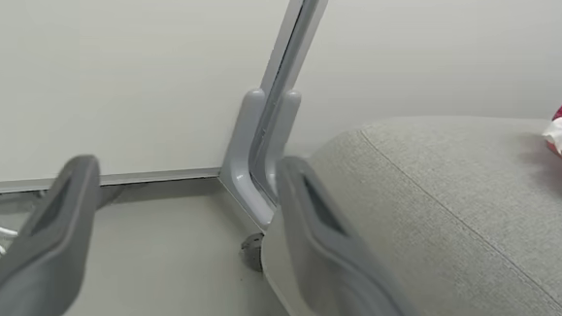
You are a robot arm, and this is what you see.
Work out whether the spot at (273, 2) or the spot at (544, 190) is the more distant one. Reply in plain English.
Looks like the spot at (273, 2).
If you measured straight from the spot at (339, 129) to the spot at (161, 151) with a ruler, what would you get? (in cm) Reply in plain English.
About 37.1 cm.
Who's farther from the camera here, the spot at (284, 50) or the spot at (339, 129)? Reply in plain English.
The spot at (339, 129) is further.
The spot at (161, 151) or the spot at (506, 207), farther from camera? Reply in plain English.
It's the spot at (161, 151).
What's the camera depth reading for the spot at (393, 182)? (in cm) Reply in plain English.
I'd estimate 48.2 cm.
